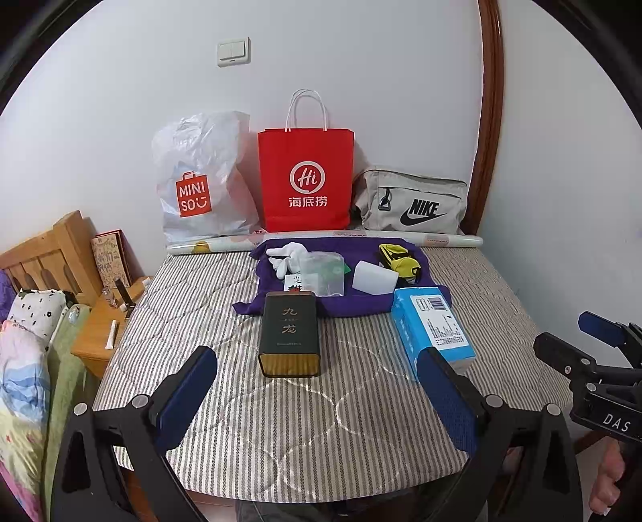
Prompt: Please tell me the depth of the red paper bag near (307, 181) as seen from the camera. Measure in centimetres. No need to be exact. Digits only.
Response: 57

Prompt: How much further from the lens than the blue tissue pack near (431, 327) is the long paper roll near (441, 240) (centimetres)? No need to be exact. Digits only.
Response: 28

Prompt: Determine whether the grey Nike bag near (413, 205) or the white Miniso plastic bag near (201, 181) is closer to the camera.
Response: white Miniso plastic bag

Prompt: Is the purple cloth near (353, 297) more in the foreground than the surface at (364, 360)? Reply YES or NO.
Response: NO

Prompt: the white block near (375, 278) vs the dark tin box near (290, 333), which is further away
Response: white block

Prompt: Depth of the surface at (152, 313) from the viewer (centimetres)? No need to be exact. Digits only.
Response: 41

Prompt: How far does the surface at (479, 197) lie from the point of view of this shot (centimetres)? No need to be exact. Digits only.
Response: 71

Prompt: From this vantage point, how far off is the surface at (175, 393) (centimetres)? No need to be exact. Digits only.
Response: 7

